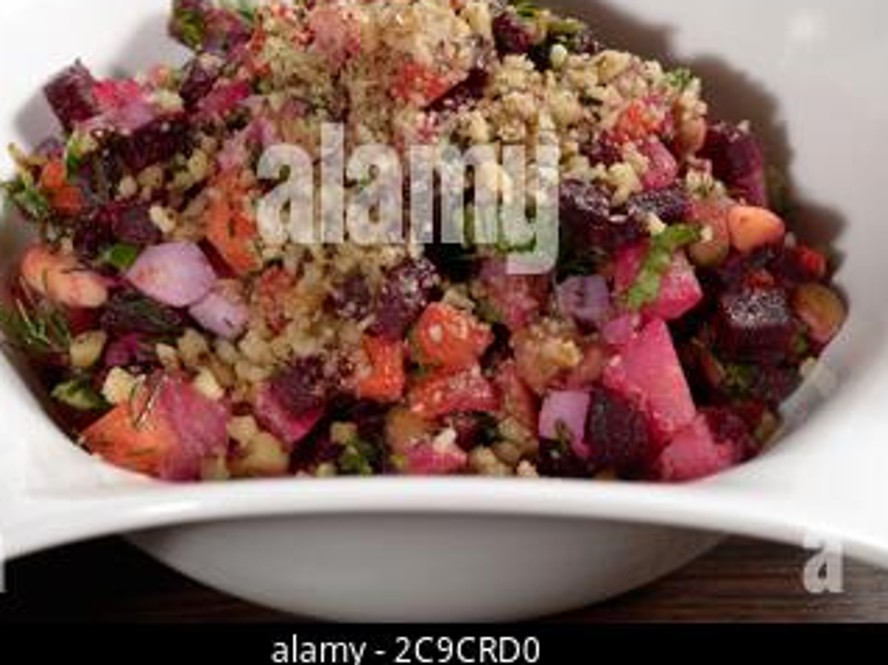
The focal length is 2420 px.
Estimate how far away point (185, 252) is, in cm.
36.2
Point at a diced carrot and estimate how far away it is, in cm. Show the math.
Location: (233, 224)
Endpoints: (222, 177), (244, 275)
Size in pixels = √((244 - 222)² + (275 - 177)²) = 100 px
Real size ≈ 1.5 cm
Distance = focal length · real size / size in pixels = 2420 · 1.5 / 100 = 36.3 cm
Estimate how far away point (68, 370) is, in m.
0.369
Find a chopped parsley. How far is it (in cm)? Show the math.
Location: (657, 264)
Endpoints: (629, 308), (685, 224)
Size in pixels = √((685 - 629)² + (308 - 224)²) = 101 px
Real size ≈ 1.5 cm
Distance = focal length · real size / size in pixels = 2420 · 1.5 / 101 = 35.9 cm
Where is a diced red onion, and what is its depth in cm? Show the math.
Location: (171, 272)
Endpoints: (129, 269), (213, 278)
Size in pixels = √((213 - 129)² + (278 - 269)²) = 84 px
Real size ≈ 1.3 cm
Distance = focal length · real size / size in pixels = 2420 · 1.3 / 84 = 37.5 cm
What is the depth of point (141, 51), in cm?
43.6
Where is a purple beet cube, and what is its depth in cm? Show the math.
Location: (755, 325)
Endpoints: (716, 317), (797, 331)
Size in pixels = √((797 - 716)² + (331 - 317)²) = 82 px
Real size ≈ 1.2 cm
Distance = focal length · real size / size in pixels = 2420 · 1.2 / 82 = 35.4 cm
